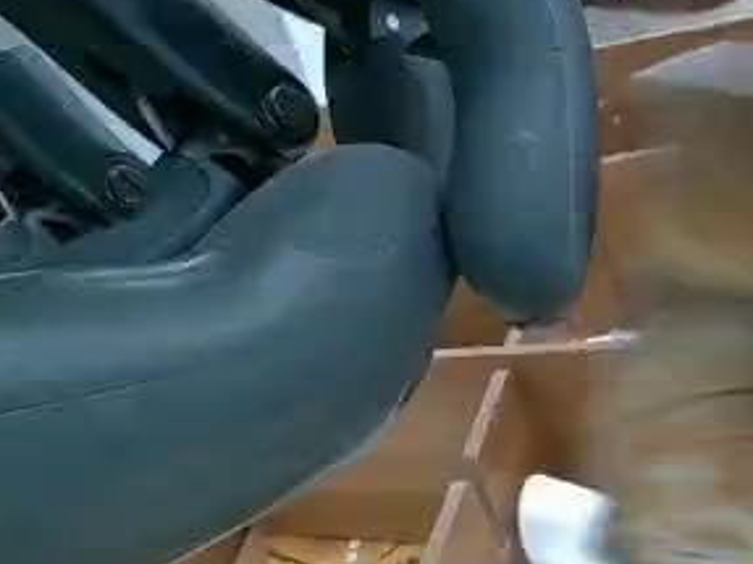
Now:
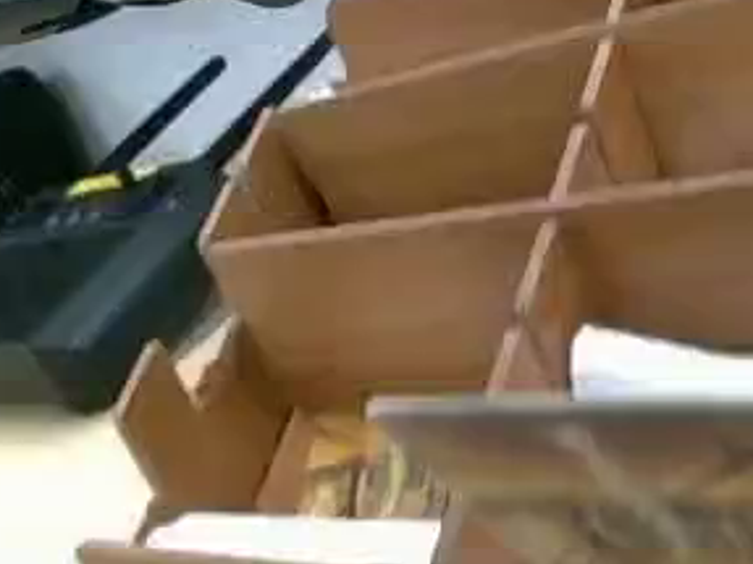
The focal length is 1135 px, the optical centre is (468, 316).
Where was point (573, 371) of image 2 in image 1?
[520, 515]
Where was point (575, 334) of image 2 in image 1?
[523, 481]
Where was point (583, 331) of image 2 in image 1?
[531, 480]
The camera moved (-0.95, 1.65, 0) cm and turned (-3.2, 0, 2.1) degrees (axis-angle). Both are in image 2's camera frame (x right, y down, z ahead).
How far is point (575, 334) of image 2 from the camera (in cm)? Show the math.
Same point in image 1: (523, 481)
Lens distortion: small
Without the rotation = (523, 481) rotated by (3.2, 0, -2.1) degrees = (527, 415)
Shift in y = 415 - 334 = 81 px
Pixels from centre = 415 - 316 = 99 px
Depth = (focal length * move down - pixels from centre * move ahead) / shift = (1135 * 1.65 - 99 * 0) / 81 = (1872.75 - 0) / 81 = 1872.75 / 81 = 23.1 cm
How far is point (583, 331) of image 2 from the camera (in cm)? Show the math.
Same point in image 1: (531, 480)
Lens distortion: small
Without the rotation = (531, 480) rotated by (3.2, 0, -2.1) degrees = (535, 413)
Shift in y = 413 - 331 = 82 px
Pixels from centre = 413 - 316 = 97 px
Depth = (focal length * move down - pixels from centre * move ahead) / shift = (1135 * 1.65 - 97 * 0) / 82 = (1872.75 - 0) / 82 = 1872.75 / 82 = 22.8 cm
